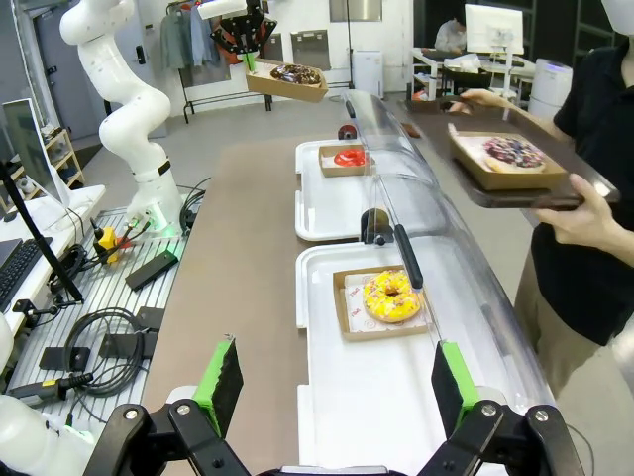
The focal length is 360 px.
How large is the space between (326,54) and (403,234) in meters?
4.338

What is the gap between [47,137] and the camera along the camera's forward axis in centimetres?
253.7

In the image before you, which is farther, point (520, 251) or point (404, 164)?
point (520, 251)

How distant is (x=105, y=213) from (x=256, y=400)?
1028 millimetres

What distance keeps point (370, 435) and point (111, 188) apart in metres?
3.399

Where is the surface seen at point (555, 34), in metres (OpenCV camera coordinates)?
(2.736, -2.457, 2.939)

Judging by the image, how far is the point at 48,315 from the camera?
0.785m

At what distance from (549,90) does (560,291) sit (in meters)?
2.959

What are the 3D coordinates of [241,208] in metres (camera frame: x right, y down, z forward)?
(-0.181, -0.092, 0.832)

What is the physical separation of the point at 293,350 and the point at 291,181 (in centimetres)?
50.3

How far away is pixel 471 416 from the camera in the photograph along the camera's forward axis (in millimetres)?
95

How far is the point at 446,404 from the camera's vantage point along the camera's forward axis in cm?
12.1

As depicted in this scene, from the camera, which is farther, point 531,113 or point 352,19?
point 352,19

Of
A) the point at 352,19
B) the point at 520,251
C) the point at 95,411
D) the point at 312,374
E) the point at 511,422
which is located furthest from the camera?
the point at 352,19

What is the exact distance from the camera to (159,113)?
899 mm

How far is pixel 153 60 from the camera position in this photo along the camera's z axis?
3475 mm

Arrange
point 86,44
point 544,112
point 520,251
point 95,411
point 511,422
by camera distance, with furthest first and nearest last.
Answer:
point 544,112 > point 520,251 > point 86,44 > point 95,411 > point 511,422

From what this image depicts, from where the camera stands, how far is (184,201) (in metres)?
1.067

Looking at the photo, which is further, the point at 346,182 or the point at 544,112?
the point at 544,112

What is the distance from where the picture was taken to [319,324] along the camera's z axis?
547 mm

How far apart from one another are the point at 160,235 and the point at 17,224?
0.730 m

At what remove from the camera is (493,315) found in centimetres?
50.3

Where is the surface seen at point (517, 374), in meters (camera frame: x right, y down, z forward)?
(0.280, 0.178, 0.427)
